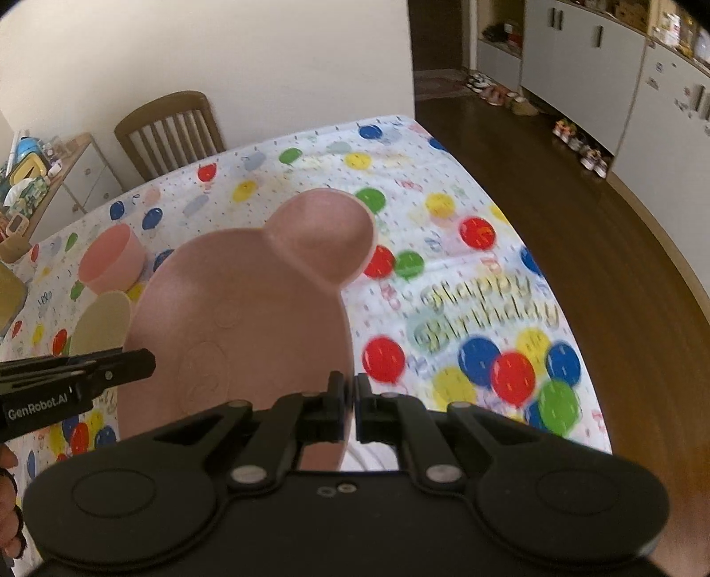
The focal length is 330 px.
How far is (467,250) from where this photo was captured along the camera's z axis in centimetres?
35.6

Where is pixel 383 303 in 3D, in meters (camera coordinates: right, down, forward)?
(0.036, 0.002, 0.334)

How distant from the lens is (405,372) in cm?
29.3

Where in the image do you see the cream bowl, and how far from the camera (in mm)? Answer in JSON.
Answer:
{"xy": [100, 326], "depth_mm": 328}

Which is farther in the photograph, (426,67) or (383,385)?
(426,67)

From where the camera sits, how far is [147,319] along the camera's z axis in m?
0.185

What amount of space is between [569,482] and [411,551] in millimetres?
34

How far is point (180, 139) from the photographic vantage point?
1.030 metres

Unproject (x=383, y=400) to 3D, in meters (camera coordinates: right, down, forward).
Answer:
(0.011, 0.030, 0.099)

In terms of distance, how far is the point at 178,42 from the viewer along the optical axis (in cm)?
75.7

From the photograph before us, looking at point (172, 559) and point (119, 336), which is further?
point (119, 336)

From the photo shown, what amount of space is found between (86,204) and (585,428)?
1.397 m

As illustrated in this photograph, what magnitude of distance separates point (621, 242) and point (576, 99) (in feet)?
3.241

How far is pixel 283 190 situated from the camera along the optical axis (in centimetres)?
46.1

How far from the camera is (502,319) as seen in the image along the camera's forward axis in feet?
0.999

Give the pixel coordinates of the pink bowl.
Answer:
[113,260]

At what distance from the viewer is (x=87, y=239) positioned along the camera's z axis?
19.69 inches

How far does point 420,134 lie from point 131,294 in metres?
0.520
